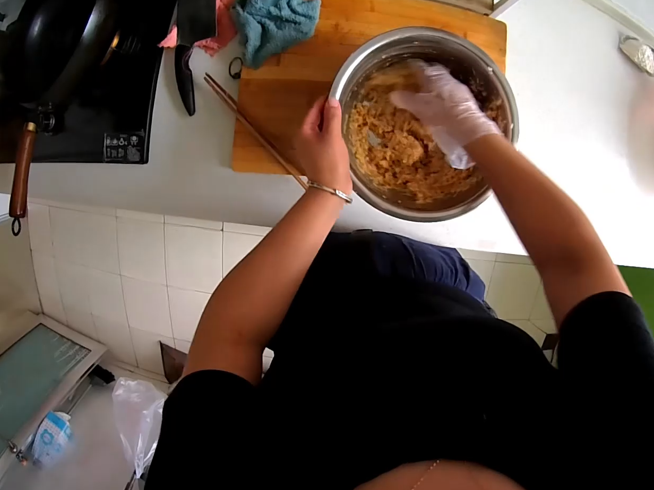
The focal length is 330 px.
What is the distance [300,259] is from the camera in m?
0.360

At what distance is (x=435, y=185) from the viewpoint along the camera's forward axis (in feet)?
1.480

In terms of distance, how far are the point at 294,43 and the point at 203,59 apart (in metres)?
0.163

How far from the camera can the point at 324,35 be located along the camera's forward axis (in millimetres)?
436

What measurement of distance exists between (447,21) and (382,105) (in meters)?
0.193

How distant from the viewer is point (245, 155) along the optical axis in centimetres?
49.6

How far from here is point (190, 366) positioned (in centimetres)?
29.7

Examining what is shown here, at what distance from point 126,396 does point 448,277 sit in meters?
1.183

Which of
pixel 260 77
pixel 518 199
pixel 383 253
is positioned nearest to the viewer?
pixel 518 199

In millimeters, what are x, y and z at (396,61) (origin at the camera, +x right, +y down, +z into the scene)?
(94, -269, 415)

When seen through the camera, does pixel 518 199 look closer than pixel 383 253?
Yes

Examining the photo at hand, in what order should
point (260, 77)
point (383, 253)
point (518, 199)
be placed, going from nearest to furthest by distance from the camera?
point (518, 199) → point (383, 253) → point (260, 77)

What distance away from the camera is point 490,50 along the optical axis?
1.370 feet

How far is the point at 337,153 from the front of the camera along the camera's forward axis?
1.156 feet

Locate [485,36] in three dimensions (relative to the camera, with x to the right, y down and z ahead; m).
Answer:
(0.251, -0.348, 0.410)

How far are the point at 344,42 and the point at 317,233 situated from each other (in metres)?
0.312

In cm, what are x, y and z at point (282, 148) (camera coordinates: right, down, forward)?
(-7.1, -14.7, 48.6)

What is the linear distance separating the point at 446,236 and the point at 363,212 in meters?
0.151

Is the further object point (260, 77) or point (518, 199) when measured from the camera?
point (260, 77)

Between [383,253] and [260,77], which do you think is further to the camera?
[260,77]

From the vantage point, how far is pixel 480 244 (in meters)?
0.538

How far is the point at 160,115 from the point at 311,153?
356 millimetres

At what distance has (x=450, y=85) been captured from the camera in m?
0.357
